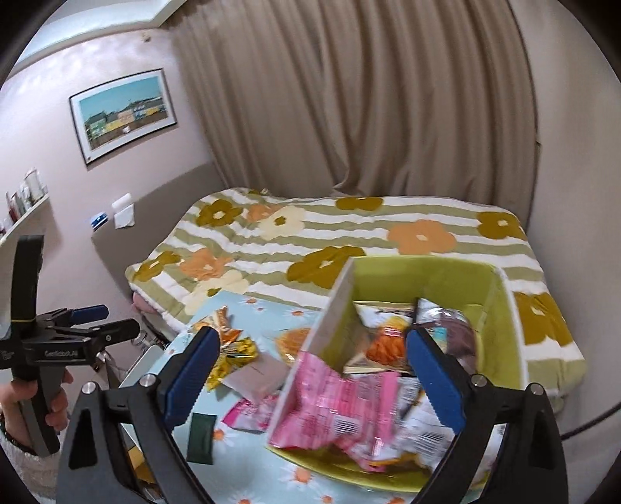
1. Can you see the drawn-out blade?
no
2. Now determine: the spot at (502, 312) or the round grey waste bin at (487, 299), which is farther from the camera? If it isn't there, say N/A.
N/A
3. What's the depth of the green bin at (427, 275) in this frame? Give it in millimetres. If it isn't there, say N/A.
about 369 mm
4. Give a pixel on a pink packet, and its distance along the optical axis in millimetres. If it isn't there, say N/A.
(338, 403), 207 mm
